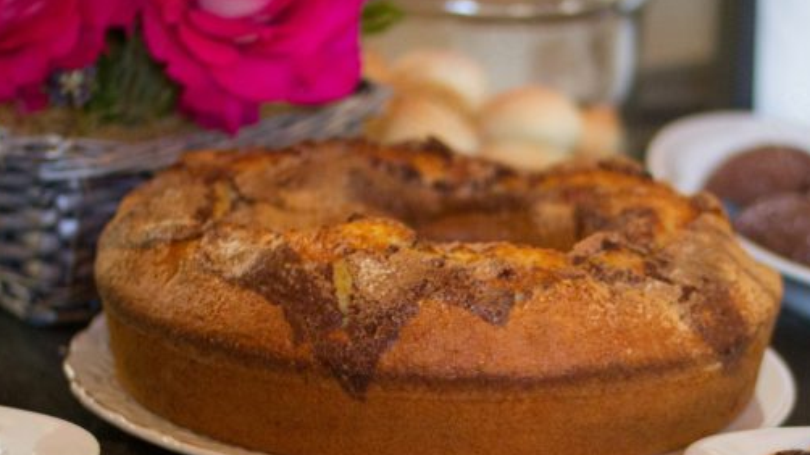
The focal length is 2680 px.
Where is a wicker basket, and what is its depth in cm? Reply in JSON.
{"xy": [62, 199], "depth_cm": 117.4}
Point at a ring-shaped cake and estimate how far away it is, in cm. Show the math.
Position in the image: (431, 307)
Opposite edges: (102, 286), (770, 331)
Size in pixels = √((770 − 102)² + (331 − 286)²) = 670 px
True size ≈ 26.1 cm
Depth = focal length × true size / size in pixels = 2680 × 26.1 / 670 = 104.4 cm
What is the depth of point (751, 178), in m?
1.320
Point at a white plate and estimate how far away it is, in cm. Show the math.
Position in the image: (183, 441)
Opposite edges: (73, 391), (776, 426)
Size in pixels = √((776 − 73)² + (426 − 391)²) = 704 px
True size ≈ 27.9 cm
Depth = focal length × true size / size in pixels = 2680 × 27.9 / 704 = 106.2 cm
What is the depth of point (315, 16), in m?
1.158
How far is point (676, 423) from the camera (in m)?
1.055
